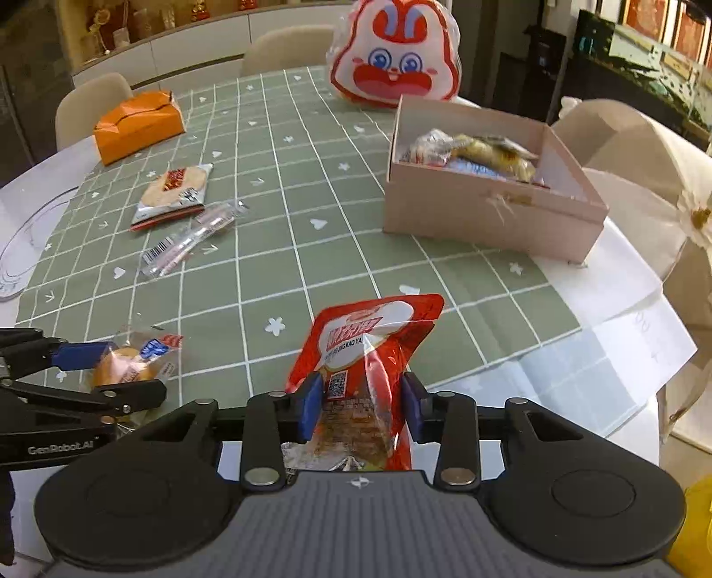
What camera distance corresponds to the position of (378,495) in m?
0.052

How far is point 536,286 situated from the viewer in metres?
0.248

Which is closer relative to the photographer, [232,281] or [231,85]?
[232,281]

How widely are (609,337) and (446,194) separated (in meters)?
0.182

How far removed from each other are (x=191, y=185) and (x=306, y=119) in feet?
0.743

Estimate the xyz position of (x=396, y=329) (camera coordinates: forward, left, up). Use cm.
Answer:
(14.2, -1.6, -1.2)

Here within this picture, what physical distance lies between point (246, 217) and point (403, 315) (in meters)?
0.217

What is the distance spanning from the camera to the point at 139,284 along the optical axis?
24.4 cm

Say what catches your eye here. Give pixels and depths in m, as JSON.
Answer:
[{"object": "red foil snack pouch", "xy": [365, 351], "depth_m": 0.135}, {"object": "open pink cardboard box", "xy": [484, 213], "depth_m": 0.250}]

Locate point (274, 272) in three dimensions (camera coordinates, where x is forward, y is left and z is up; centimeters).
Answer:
(25.3, 6.6, 2.2)

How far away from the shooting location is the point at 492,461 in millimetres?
163

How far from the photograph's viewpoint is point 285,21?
938 mm

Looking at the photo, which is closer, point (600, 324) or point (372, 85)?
point (600, 324)

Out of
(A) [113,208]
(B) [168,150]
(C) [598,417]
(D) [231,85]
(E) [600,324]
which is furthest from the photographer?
(D) [231,85]

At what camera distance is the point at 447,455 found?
0.063 metres

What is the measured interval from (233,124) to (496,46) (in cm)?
292.7

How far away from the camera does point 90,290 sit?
239 mm

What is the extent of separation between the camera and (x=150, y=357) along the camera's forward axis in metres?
0.181
